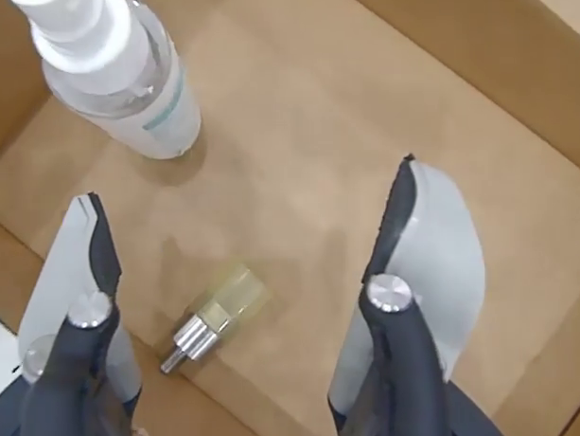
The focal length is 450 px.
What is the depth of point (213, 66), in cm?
22.8
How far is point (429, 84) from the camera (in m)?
0.226
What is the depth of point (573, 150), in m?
0.214
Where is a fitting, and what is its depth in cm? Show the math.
Location: (219, 317)
Edges: (164, 373), (256, 277)
Size in pixels = √((256 - 164)² + (373 - 277)²) = 133 px
True size ≈ 6.0 cm
Depth = focal length × true size / size in pixels = 450 × 6.0 / 133 = 20.3 cm
